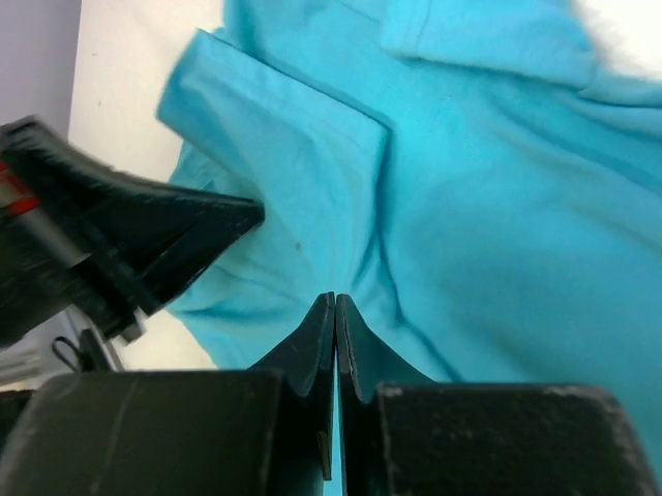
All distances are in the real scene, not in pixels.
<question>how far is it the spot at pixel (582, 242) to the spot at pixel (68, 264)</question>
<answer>0.196 metres.</answer>
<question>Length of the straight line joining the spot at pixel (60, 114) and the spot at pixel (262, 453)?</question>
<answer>0.593 metres.</answer>
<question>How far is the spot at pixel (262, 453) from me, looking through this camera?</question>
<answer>0.031 metres.</answer>
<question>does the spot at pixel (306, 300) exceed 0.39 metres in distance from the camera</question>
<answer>No.</answer>
